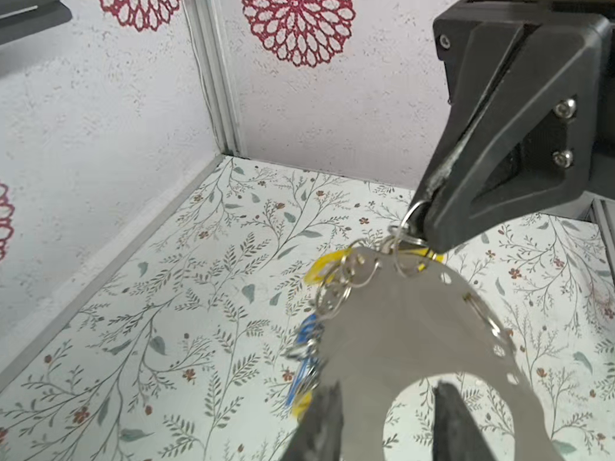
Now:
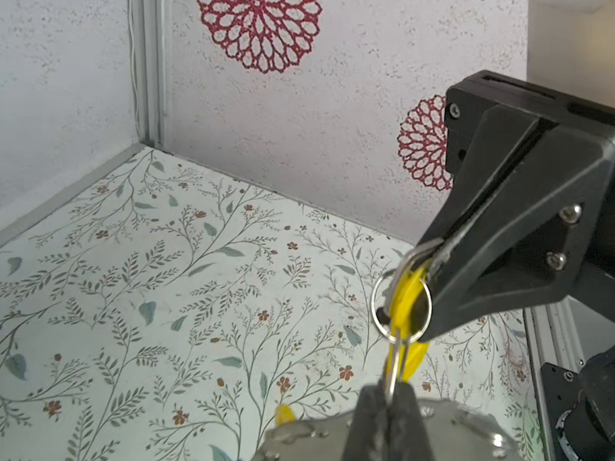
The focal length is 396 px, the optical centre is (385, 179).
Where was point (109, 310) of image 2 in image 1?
[218, 295]
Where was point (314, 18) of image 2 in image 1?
[348, 3]
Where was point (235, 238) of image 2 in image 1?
[312, 221]
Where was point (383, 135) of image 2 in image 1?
[434, 101]
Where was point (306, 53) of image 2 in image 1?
[347, 39]
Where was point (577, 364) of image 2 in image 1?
out of view
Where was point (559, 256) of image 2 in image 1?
[565, 153]
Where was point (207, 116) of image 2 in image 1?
[272, 118]
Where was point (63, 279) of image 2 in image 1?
[180, 275]
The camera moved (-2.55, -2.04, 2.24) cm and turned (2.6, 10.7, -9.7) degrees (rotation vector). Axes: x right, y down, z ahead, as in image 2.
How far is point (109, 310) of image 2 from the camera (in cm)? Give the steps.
Match in image 1: (218, 295)
Lens distortion: small, but non-square pixels can throw off triangulation
Depth by eye: about 46.2 cm
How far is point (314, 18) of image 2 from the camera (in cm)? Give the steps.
Match in image 1: (348, 3)
Lens distortion: small, but non-square pixels can throw off triangulation
Depth by eye: about 62.0 cm
